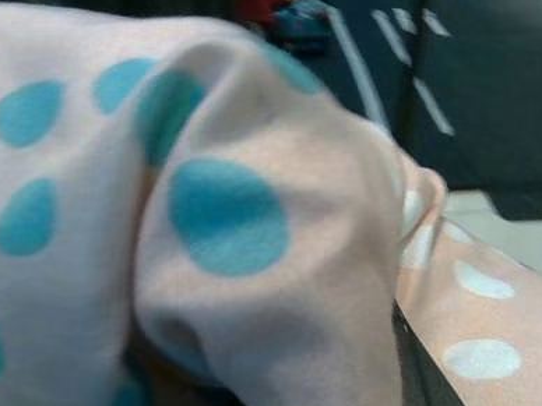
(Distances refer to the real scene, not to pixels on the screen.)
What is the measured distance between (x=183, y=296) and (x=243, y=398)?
0.013 metres

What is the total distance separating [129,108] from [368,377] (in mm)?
40

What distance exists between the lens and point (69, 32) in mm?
80

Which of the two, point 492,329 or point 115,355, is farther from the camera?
point 492,329

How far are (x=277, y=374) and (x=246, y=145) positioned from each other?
0.026 m

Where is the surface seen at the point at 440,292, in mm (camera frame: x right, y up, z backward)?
(36, -19, -119)

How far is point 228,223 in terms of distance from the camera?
0.062 m

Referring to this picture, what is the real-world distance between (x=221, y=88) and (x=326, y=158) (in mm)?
15

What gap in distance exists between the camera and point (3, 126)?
73 millimetres

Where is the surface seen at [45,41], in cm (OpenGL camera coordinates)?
(-3.1, 2.2, -7.9)

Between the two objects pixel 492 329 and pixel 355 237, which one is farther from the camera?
pixel 492 329

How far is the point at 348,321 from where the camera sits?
0.199 feet

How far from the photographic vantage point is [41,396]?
2.70 inches

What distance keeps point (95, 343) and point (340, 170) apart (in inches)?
1.36

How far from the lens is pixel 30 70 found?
0.077 metres

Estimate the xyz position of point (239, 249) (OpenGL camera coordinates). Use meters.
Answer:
(-0.003, -0.005, -0.061)

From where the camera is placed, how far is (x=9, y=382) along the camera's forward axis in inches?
2.75

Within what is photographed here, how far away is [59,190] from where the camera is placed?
6.5 cm

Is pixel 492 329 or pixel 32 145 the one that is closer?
pixel 32 145

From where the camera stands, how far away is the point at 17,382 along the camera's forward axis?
0.069m
